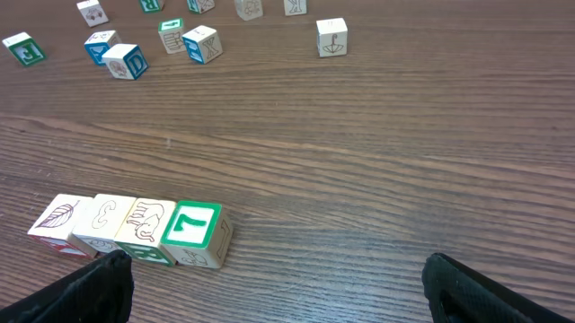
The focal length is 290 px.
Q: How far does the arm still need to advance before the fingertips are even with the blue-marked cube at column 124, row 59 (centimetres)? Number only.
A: 26.8
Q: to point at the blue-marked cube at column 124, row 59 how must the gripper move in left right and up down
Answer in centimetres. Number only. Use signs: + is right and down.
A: [-18.1, -3.9]
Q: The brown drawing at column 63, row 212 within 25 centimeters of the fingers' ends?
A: Yes
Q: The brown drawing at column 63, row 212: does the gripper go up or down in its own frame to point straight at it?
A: down
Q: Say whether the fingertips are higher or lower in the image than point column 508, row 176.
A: Lower
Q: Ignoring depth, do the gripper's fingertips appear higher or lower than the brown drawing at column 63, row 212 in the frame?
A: Lower
